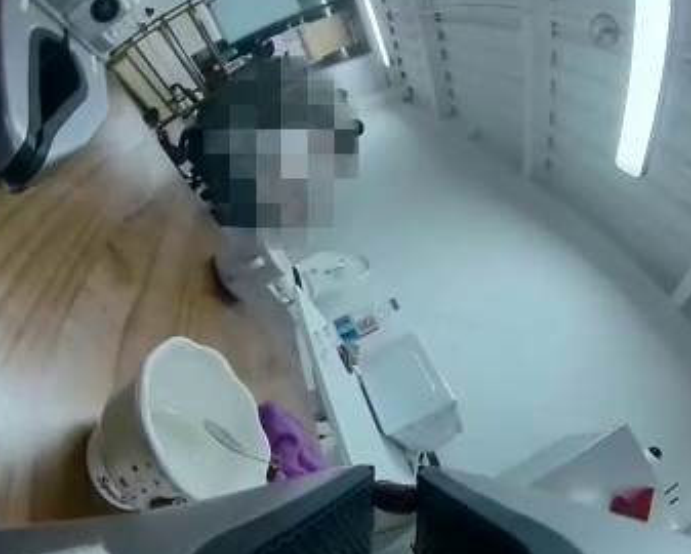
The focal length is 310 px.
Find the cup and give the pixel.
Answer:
(167, 423)

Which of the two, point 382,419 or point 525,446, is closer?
point 382,419

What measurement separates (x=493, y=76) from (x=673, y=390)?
2.829 meters

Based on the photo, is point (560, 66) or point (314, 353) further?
point (560, 66)

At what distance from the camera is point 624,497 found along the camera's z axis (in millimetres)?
551

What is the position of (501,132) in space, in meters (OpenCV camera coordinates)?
(1.430, -1.439, 2.657)

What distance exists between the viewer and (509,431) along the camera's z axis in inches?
49.46

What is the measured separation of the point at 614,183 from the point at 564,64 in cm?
89.7

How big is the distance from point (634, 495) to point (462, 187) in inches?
95.97

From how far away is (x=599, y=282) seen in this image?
1.563 metres

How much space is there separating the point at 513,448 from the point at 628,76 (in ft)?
7.198

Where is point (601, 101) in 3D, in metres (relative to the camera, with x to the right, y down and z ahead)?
(1.557, -1.206, 1.479)

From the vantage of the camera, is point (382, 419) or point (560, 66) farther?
point (560, 66)

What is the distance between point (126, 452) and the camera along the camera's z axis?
0.124 m

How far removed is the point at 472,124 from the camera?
3061 millimetres

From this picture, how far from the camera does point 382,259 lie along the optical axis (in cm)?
228.9

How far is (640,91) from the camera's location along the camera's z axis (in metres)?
0.952

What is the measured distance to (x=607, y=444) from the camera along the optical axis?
0.661 meters
